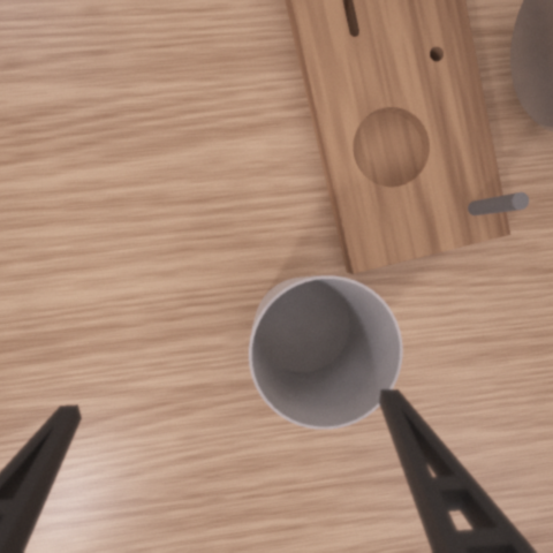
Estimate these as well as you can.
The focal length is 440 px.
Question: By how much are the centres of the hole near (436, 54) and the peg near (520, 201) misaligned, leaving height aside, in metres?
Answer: 0.087

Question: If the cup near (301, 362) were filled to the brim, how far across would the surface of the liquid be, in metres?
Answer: 0.065

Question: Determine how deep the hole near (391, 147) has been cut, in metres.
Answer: 0.009

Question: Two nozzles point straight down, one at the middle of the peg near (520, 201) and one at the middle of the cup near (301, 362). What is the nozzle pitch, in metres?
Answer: 0.117

